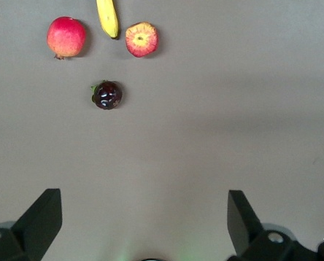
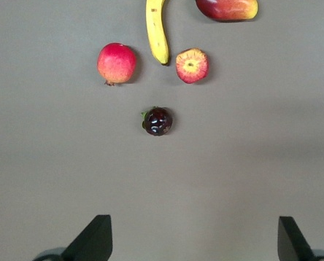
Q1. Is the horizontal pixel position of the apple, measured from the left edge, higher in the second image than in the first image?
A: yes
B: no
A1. A

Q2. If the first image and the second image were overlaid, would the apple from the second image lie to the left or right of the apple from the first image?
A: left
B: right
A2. B

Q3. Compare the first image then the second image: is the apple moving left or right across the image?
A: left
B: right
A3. B

